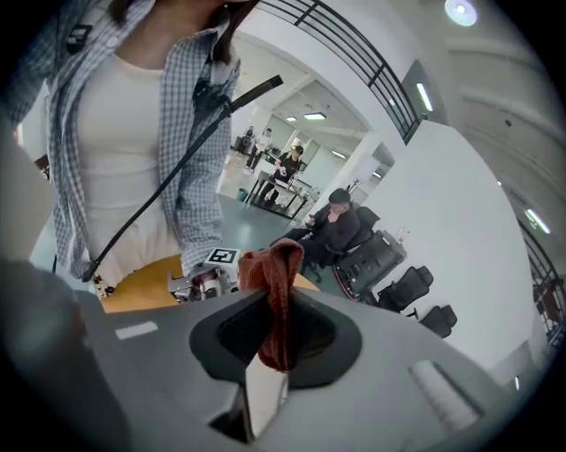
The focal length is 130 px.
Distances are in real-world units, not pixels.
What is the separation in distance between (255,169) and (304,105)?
7.927 feet

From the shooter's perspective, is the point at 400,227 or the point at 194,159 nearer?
the point at 194,159

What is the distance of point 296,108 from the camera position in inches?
127.41

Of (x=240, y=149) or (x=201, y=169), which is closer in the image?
(x=201, y=169)

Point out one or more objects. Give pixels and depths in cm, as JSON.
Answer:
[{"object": "cloth", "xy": [277, 290], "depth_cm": 9.3}]

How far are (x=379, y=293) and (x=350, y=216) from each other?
1.386m

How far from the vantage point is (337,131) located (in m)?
3.214

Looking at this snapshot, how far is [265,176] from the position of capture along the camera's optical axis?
231.1cm

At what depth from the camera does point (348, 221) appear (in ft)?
3.950

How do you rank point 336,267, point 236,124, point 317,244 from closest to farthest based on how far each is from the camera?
1. point 317,244
2. point 336,267
3. point 236,124

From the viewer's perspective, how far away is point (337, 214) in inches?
48.67

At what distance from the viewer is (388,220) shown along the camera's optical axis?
2.023 meters

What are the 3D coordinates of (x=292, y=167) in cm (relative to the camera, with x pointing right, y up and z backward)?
(21.4, 107.1, -247.1)

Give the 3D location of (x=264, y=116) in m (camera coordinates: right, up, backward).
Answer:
(-0.577, 3.760, -3.957)

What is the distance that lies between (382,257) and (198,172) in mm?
2093

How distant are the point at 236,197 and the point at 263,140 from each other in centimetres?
234.6

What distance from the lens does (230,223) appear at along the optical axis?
1.739 metres

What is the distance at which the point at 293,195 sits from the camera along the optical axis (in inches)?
99.45
